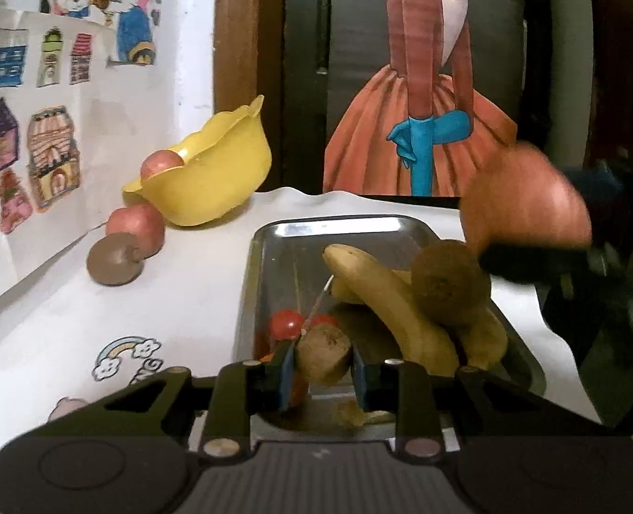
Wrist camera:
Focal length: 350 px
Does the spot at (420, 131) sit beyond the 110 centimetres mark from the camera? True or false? False.
